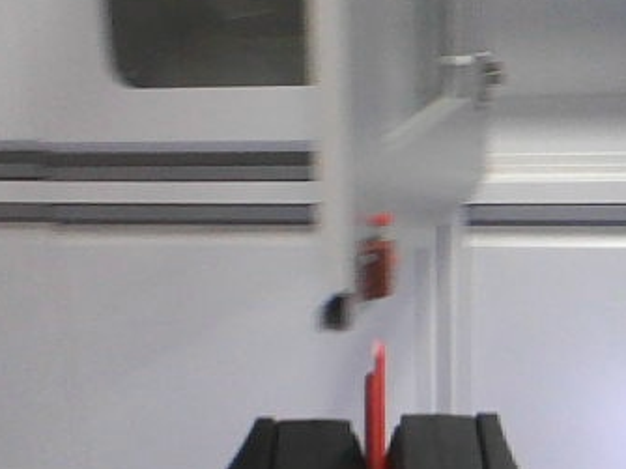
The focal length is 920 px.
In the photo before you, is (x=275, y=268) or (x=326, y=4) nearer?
(x=326, y=4)

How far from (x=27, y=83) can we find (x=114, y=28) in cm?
12.0

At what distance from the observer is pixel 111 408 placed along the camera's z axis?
1127 millimetres

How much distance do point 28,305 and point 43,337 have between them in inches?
1.66

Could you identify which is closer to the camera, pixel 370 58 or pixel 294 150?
pixel 370 58

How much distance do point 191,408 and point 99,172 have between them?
0.295 metres

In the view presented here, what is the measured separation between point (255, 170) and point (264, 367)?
228 millimetres

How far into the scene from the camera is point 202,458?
111.6cm

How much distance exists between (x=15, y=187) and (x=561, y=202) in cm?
61.0

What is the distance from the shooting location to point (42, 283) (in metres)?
1.102

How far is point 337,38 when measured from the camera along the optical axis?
0.535 metres

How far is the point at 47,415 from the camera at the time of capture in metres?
1.154

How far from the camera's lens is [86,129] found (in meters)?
1.034

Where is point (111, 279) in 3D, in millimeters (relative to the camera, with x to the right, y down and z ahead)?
(-232, 52, 1079)

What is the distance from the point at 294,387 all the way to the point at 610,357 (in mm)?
354

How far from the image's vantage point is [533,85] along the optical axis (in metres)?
1.325

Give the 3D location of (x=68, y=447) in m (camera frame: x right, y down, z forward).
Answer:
(-0.301, 0.263, 1.159)

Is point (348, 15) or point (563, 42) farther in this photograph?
point (563, 42)

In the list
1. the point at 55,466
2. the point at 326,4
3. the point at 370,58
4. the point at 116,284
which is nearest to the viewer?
the point at 326,4

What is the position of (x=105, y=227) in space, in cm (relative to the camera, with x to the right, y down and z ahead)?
(-23.7, -0.8, 107.4)

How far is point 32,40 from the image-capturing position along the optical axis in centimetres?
102.2

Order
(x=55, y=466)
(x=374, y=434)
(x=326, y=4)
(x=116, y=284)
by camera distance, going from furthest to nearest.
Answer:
1. (x=55, y=466)
2. (x=116, y=284)
3. (x=326, y=4)
4. (x=374, y=434)

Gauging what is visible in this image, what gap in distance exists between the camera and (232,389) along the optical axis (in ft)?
3.544
